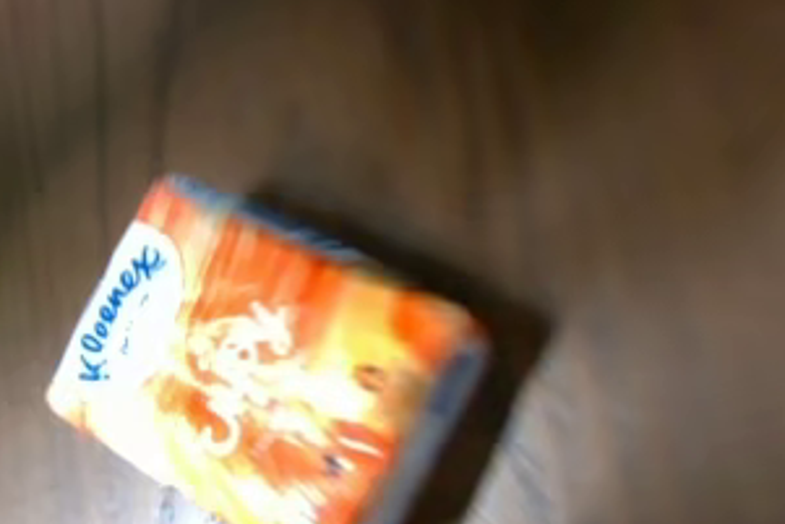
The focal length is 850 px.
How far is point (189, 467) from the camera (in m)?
0.156
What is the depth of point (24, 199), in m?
0.219
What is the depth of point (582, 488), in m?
0.155
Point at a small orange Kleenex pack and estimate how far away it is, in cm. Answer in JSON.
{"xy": [269, 371], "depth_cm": 15.3}
